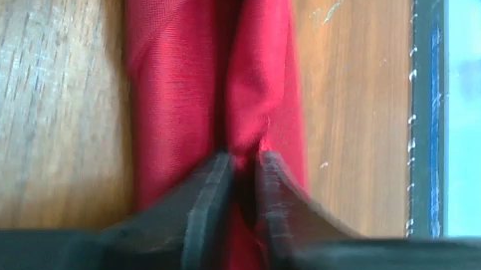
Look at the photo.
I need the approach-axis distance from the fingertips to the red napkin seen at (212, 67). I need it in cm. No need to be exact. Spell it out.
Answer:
two centimetres
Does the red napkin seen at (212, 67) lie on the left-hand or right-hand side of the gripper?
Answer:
left
